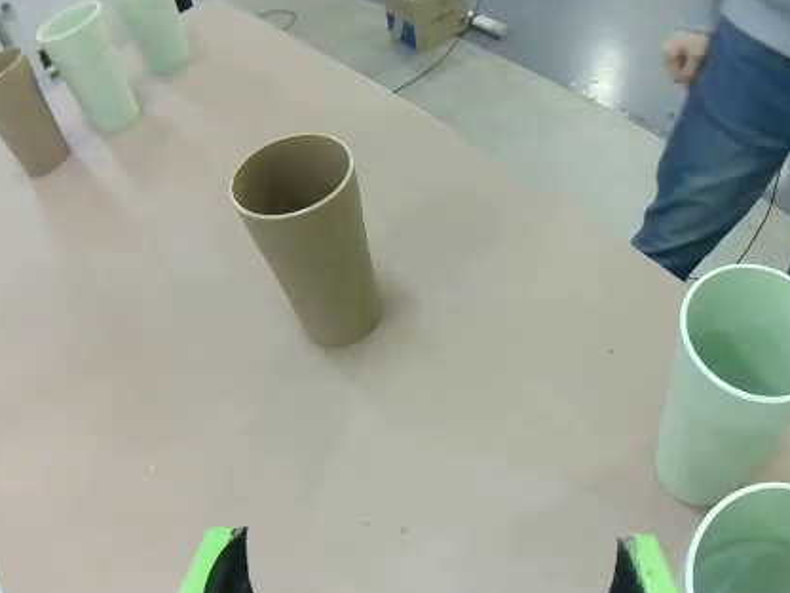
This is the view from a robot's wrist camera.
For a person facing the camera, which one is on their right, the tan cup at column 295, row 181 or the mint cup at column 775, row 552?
the tan cup
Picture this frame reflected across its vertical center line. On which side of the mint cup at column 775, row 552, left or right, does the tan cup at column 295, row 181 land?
right
